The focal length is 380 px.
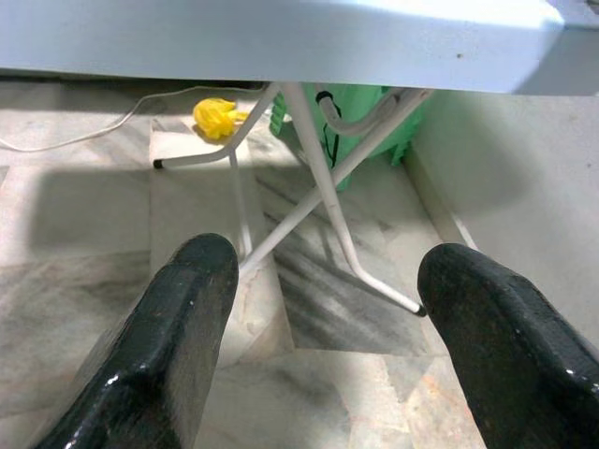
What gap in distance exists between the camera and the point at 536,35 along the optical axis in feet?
0.671

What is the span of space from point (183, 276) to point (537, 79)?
262mm

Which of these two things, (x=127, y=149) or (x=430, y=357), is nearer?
(x=430, y=357)

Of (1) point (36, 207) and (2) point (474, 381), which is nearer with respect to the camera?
(2) point (474, 381)

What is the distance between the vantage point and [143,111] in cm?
119.4

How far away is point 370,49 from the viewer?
0.633 ft

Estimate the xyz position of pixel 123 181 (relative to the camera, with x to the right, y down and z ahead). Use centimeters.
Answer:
(-47.9, -11.1, 100.8)

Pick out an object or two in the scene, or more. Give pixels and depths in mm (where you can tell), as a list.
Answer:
- white cord [92, 137]
- marbled floor [85, 215]: 929 mm

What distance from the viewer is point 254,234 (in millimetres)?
982

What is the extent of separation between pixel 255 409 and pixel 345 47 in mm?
730

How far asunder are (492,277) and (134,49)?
0.173m

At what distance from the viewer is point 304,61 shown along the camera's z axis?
195 millimetres

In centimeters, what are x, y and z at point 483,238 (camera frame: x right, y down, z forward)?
(45.8, 3.7, 95.9)

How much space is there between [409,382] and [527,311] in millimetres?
860

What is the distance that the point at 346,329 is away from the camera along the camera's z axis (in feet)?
2.881

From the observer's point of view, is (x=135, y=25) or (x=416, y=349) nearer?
(x=135, y=25)

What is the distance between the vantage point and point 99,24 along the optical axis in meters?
0.155

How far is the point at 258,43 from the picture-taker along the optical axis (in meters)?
0.179
